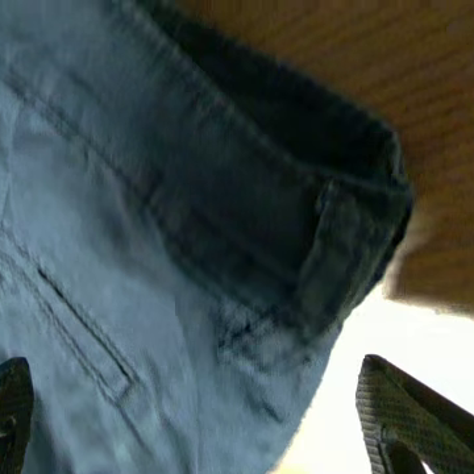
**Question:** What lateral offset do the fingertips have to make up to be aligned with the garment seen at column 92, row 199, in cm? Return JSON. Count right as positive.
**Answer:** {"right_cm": -2.7}

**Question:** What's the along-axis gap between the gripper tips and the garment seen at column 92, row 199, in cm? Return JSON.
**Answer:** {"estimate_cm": 3.7}

